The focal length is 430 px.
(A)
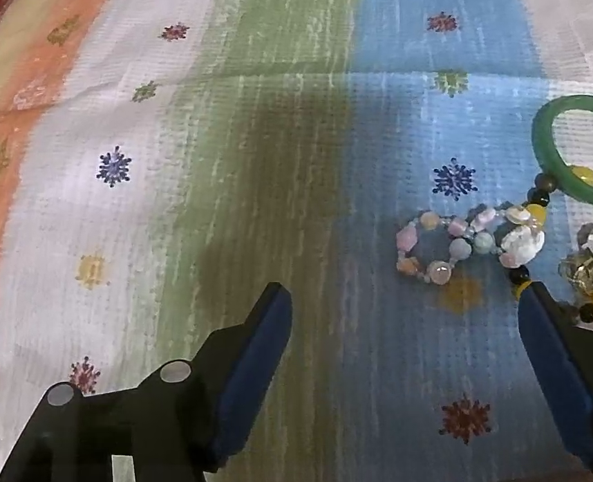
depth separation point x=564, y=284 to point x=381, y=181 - 3.5 centimeters
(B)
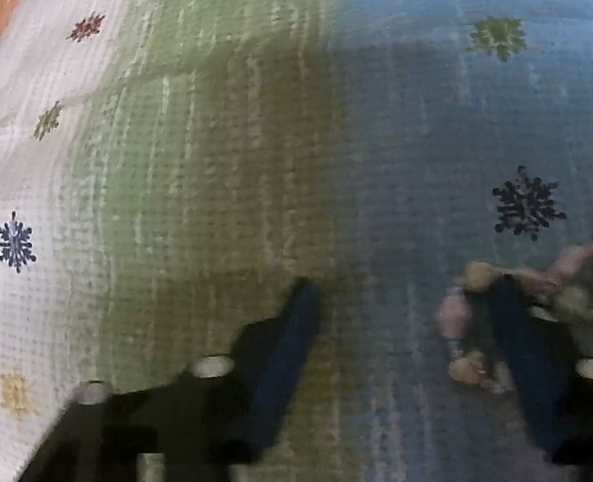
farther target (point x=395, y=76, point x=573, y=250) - point x=395, y=76
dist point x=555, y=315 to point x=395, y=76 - 9.0 centimeters
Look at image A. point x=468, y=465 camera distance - 15.5 centimeters
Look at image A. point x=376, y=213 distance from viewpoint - 20.0 centimeters
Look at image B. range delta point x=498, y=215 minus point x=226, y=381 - 2.9 centimeters
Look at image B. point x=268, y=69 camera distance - 14.0 centimeters
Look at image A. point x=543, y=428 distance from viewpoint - 15.2 centimeters
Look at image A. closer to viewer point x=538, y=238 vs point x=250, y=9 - point x=538, y=238
